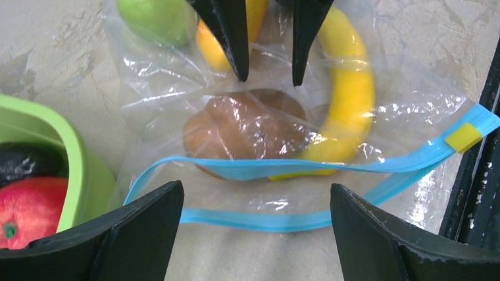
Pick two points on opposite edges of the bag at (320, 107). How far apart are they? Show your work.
Physical size ≈ 28.2 cm
Edges: (122, 107), (483, 107)
Size in pixels = 483 − 122 = 361 px
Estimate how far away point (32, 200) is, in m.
0.17
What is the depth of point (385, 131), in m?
0.23
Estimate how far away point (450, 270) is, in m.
0.05
